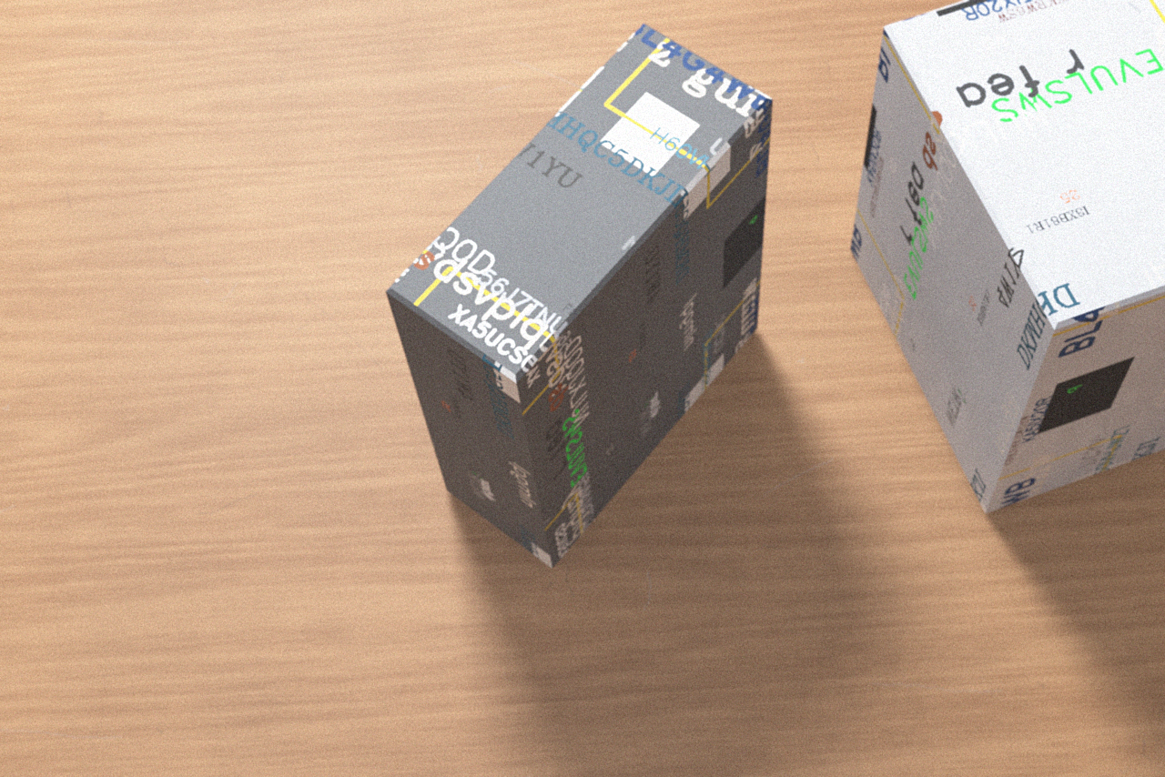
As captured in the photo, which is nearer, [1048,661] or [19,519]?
[1048,661]

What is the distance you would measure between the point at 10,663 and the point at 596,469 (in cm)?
12.6

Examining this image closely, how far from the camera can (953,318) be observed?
33.3 centimetres

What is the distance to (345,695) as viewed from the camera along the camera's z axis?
0.345 m

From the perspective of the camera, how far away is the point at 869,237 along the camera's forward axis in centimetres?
36.8

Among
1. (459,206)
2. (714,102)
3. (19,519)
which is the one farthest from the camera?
(459,206)

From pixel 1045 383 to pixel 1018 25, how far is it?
0.215ft

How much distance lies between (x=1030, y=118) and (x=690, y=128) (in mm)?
60

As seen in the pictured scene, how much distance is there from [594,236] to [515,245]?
0.53 inches

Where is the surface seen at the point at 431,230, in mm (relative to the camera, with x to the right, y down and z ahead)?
(-34, -36, 394)

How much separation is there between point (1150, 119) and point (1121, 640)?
10.4 cm

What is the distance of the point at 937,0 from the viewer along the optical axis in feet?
1.367

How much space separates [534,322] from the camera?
0.938ft

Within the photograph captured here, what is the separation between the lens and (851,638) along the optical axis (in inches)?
13.57

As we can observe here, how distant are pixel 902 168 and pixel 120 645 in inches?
7.18

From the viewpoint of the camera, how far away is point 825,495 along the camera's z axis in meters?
0.359

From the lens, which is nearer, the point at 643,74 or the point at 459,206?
the point at 643,74

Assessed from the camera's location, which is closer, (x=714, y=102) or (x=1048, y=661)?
(x=714, y=102)

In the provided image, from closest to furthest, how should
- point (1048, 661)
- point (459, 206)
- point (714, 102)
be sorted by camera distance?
point (714, 102) < point (1048, 661) < point (459, 206)

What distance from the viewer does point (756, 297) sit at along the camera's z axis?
364 mm

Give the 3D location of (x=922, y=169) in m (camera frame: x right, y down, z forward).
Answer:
(0.063, -0.041, 0.322)

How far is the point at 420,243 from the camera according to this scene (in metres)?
0.393

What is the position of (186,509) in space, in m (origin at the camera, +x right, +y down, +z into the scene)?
(-0.083, 0.025, 0.366)
